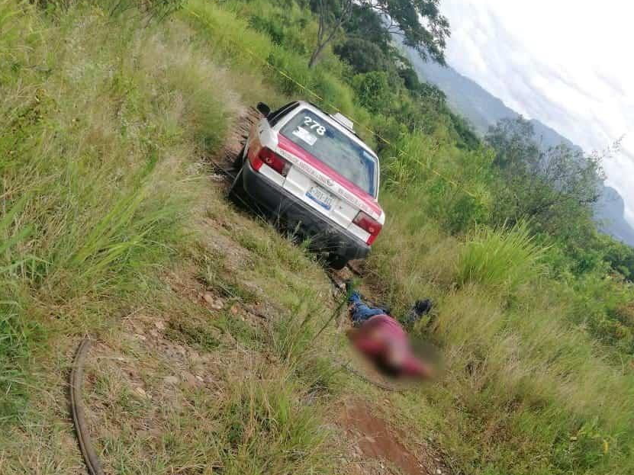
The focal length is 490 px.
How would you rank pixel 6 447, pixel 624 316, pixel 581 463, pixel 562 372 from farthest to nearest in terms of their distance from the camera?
1. pixel 624 316
2. pixel 562 372
3. pixel 581 463
4. pixel 6 447

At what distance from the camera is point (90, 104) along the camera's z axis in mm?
3448

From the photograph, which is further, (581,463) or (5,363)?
(581,463)

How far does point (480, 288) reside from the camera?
20.3 feet

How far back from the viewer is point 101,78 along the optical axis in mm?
3859

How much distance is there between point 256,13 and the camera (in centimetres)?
1816

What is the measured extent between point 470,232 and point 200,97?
4.88 metres

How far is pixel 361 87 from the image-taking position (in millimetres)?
19452

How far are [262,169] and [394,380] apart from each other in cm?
242

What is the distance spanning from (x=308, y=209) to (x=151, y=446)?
3.22 metres

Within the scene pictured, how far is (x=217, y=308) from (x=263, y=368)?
0.66 meters

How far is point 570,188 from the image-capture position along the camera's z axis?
35.9 ft

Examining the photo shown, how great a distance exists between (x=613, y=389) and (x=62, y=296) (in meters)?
5.15

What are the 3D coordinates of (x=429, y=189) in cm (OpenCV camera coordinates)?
(218, -94, 960)

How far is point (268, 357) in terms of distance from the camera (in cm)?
324

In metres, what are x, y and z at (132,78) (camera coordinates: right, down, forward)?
(-1.74, -1.50, 4.63)

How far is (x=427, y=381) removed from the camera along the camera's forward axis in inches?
175

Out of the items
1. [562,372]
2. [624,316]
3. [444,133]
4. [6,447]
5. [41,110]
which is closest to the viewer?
[6,447]

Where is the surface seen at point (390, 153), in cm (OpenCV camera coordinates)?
(181, -208, 1219)

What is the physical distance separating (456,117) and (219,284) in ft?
180

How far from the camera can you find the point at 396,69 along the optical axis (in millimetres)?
32029

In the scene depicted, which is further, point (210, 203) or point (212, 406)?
point (210, 203)

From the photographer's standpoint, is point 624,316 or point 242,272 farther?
point 624,316
